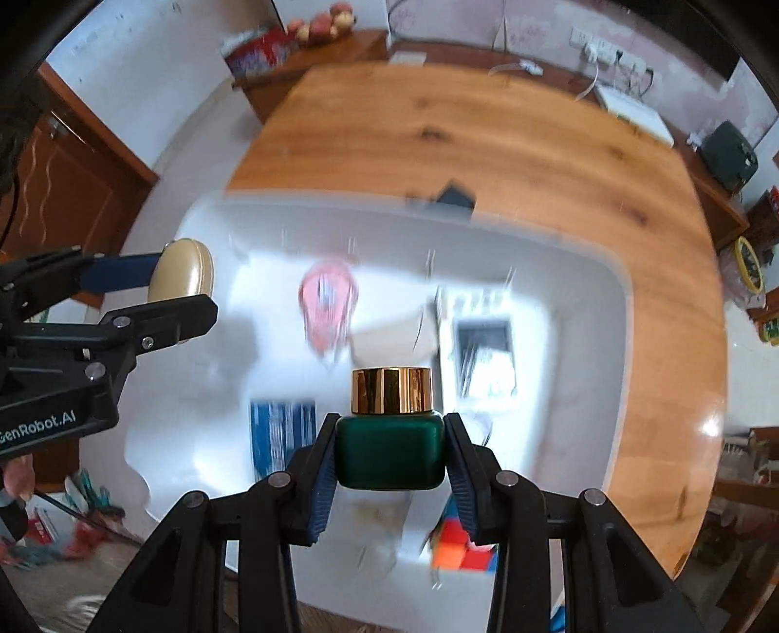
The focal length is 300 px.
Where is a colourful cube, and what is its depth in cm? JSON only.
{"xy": [460, 541], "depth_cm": 14.6}
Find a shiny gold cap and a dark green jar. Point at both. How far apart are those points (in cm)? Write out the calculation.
Shiny gold cap: pixel (392, 390), depth: about 9.5 cm
Dark green jar: pixel (390, 451), depth: about 8.8 cm
Gap in the image plane: about 1.8 cm
Depth gap = 9.5 - 8.8 = 0.7 cm
Total distance = sqrt(gap in the image plane^2 + depth gap^2) = sqrt(1.8^2 + 0.7^2) = 1.9 cm
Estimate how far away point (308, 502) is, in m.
0.07
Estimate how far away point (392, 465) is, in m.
0.09
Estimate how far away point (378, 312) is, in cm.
23.3
